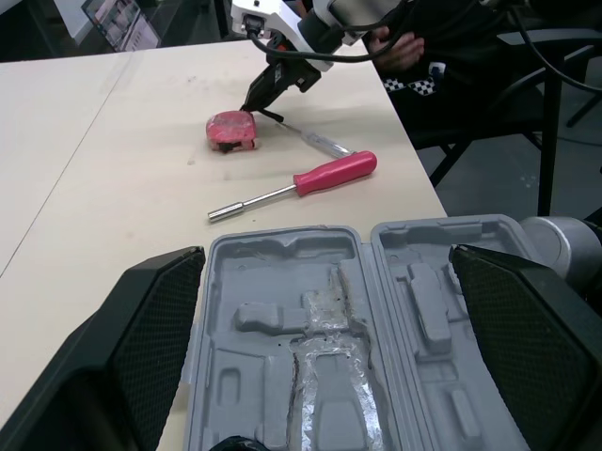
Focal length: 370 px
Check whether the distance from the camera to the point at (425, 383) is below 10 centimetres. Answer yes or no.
no
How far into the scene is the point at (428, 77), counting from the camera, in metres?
about 0.918 metres
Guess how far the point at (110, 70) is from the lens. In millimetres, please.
about 623 millimetres
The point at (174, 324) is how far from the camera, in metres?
about 0.078 metres
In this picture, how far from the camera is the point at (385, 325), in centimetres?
about 25.1 centimetres
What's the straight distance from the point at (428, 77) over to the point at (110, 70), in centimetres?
about 71.8 centimetres
